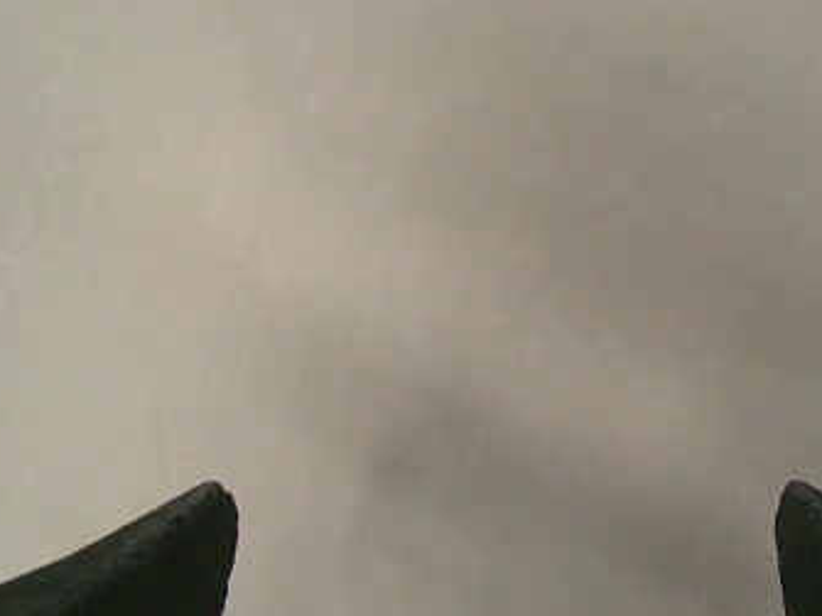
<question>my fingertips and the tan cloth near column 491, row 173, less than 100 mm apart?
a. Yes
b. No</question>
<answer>a. Yes</answer>
